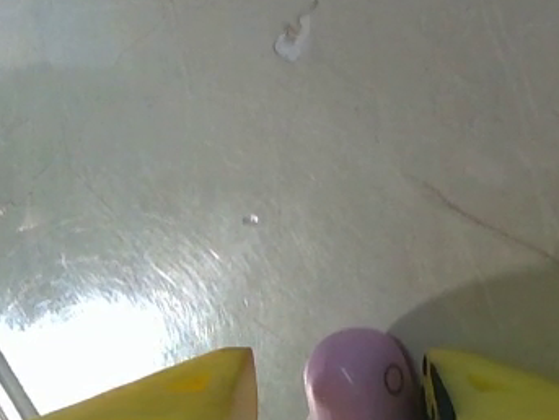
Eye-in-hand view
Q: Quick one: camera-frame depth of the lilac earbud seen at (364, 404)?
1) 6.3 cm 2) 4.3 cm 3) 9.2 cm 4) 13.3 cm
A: 3)
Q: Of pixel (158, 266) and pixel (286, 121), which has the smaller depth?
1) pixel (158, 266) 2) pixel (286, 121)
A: 2)
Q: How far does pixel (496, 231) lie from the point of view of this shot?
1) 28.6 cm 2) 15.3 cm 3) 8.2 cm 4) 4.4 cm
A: 3)
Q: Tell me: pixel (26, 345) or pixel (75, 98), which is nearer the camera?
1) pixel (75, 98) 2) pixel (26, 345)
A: 1)
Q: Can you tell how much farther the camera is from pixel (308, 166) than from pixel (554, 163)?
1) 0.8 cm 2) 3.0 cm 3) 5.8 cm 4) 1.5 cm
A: 2)
